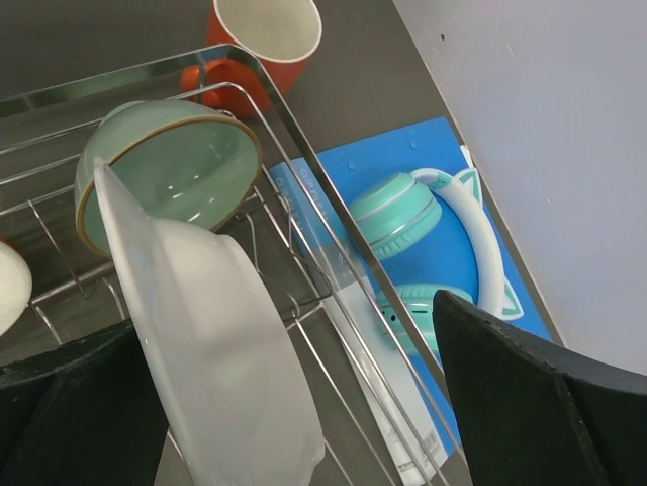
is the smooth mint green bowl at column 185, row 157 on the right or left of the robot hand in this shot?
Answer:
left
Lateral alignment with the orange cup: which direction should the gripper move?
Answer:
left
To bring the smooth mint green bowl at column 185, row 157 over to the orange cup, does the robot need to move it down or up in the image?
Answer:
up
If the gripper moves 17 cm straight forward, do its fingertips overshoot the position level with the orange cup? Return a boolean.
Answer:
false
